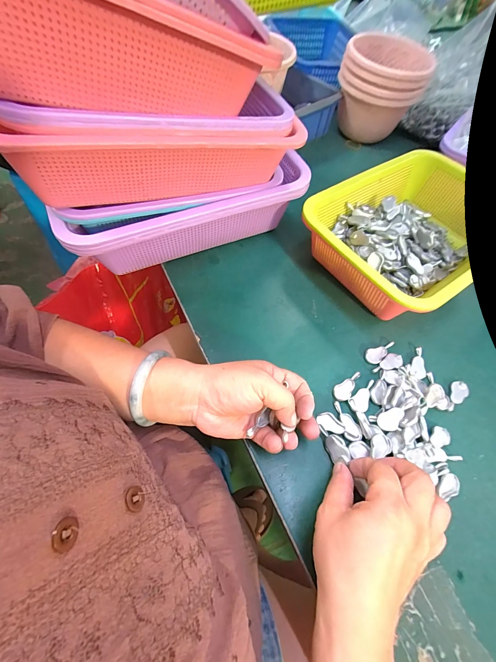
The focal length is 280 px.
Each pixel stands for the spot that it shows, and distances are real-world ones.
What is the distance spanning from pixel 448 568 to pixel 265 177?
0.42 m

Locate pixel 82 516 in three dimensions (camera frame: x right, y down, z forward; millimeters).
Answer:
(-77, 86, 132)

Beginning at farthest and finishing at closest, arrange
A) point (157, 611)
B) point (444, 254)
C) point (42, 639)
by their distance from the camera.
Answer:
point (444, 254), point (157, 611), point (42, 639)

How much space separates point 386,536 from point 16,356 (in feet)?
0.90

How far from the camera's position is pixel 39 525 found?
119 mm

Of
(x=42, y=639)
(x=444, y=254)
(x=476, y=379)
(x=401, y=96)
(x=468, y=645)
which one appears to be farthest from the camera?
(x=401, y=96)

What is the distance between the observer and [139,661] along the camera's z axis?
115mm

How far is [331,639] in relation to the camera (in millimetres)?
172

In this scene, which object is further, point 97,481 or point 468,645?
point 468,645

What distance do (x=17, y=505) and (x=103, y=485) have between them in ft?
0.12

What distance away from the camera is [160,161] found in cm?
27.3

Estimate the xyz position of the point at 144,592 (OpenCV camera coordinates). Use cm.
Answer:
(-4.8, 12.2, 13.3)

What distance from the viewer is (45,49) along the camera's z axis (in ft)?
0.59

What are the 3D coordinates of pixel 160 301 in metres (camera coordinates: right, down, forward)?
(-0.215, -0.072, 0.700)

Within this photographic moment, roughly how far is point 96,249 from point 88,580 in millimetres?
269

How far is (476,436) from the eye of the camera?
29.4cm

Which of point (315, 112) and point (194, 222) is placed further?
point (315, 112)

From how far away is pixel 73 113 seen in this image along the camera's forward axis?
0.698 ft

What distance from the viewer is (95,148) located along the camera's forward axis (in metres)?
0.23

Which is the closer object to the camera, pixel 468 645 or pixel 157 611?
pixel 157 611

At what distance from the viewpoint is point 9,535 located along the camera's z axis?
112mm

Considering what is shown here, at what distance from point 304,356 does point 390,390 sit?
0.10 metres

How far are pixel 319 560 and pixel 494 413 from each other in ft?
0.83
